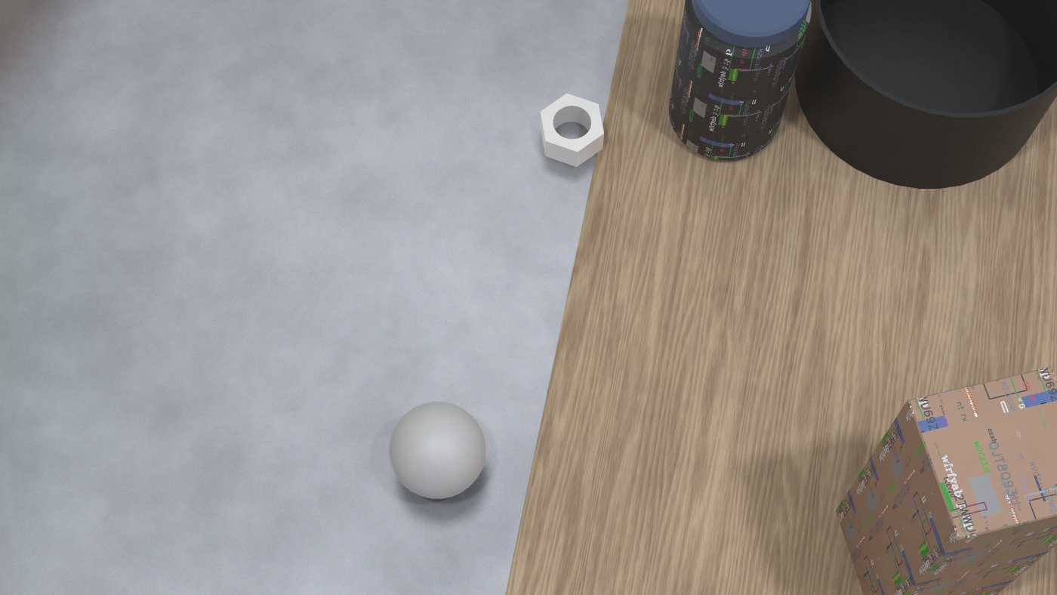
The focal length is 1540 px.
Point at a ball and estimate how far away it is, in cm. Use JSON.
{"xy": [437, 450], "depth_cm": 87.3}
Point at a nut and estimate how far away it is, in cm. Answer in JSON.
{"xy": [575, 114], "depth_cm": 101.3}
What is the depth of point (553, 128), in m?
0.997
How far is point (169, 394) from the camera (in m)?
0.946
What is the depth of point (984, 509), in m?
0.716
